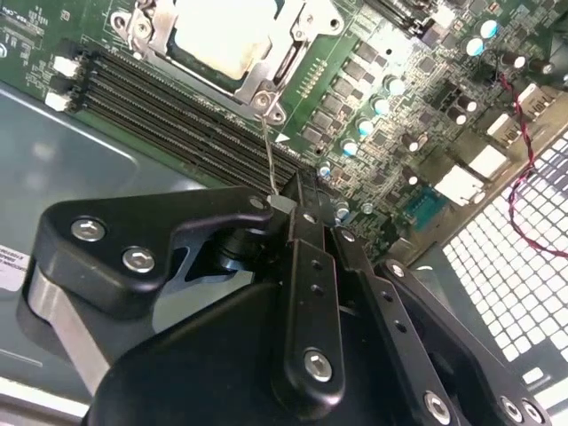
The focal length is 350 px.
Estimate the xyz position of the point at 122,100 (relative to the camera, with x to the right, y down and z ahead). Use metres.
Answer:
(-0.090, -0.062, 0.197)

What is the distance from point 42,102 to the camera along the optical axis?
0.200m

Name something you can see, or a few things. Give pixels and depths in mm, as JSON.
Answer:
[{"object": "cpu", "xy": [226, 36], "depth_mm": 174}]

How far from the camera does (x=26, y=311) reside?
0.076m

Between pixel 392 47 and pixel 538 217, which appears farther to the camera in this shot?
pixel 392 47

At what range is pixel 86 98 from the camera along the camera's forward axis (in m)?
0.195

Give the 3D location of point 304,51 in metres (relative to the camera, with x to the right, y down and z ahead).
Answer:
(0.012, -0.082, 0.180)

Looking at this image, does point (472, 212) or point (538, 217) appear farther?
point (472, 212)

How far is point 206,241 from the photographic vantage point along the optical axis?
10.7 cm

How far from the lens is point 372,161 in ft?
0.710

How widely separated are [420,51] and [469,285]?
12.3 centimetres

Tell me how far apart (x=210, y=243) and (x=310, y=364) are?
0.180 feet

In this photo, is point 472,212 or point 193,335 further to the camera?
point 472,212

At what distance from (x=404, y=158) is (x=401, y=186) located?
0.020 metres

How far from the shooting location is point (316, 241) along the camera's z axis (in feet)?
0.353

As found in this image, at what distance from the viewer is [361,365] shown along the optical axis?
2.97 inches

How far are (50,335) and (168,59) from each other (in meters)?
0.152

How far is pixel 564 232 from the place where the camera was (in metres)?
0.145
